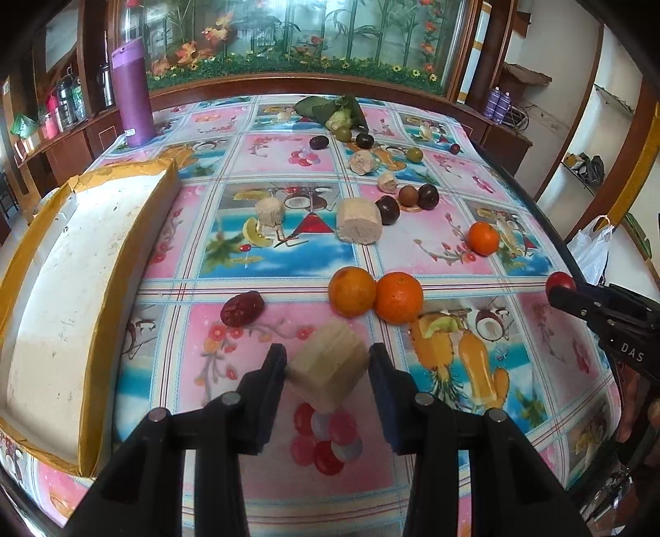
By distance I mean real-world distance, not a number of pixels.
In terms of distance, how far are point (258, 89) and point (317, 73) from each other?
0.296m

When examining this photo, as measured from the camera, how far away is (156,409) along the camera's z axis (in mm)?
63

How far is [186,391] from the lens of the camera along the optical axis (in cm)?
12.7

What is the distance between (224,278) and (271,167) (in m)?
0.165

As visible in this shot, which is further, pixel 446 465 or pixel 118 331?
pixel 118 331

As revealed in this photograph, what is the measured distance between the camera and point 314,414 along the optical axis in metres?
0.130

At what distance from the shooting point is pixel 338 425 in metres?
0.127

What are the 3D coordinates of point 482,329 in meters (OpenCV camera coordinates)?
(0.126, 0.036, 0.175)

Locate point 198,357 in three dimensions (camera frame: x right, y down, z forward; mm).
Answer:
(-80, 46, 141)

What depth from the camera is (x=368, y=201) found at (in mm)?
199

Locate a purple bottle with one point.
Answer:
[133, 91]

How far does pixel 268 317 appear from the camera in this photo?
164 mm

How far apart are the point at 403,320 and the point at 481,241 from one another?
13.4 centimetres

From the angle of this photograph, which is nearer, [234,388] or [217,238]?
[234,388]

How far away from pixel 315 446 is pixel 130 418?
117 millimetres

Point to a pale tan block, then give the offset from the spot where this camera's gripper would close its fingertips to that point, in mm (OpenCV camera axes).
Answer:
[327,369], offset (1, 0, -31)

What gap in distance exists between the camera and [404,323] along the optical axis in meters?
0.161

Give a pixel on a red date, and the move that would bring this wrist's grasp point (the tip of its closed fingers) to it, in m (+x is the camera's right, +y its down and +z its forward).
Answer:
(242, 309), offset (-0.051, -0.020, 0.020)

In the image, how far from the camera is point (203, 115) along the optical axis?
0.385m

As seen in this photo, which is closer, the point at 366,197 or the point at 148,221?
the point at 148,221
